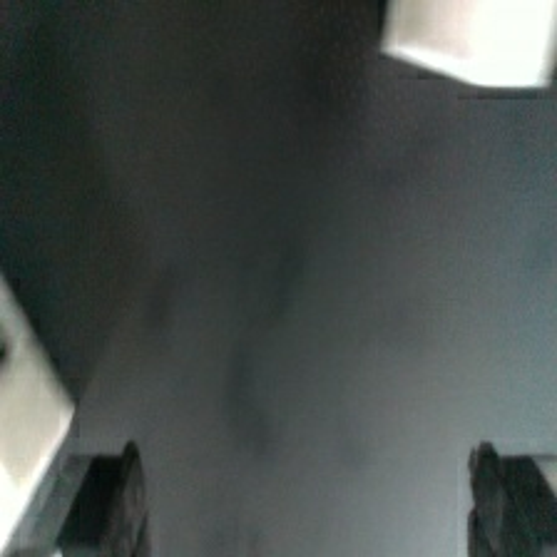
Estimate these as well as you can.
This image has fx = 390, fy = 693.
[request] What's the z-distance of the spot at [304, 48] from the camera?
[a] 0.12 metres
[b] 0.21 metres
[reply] [a]
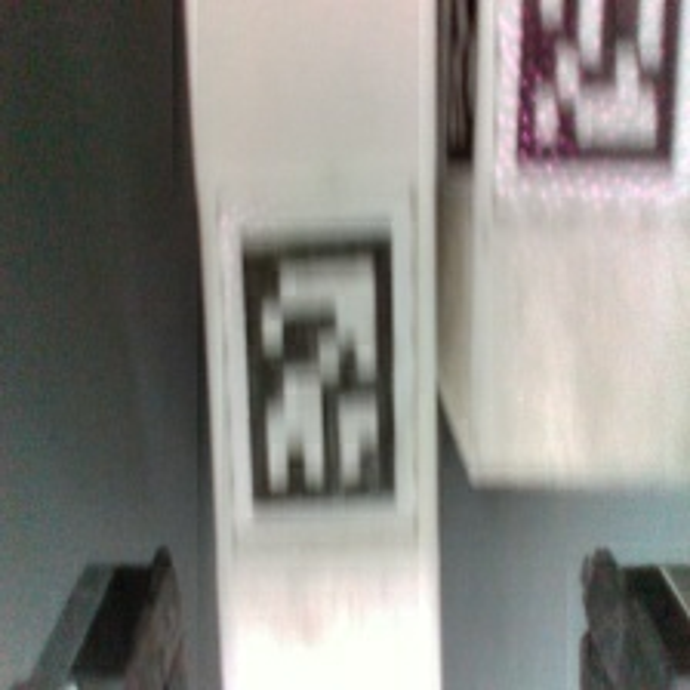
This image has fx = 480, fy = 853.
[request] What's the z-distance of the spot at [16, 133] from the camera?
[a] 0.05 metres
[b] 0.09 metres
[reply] [b]
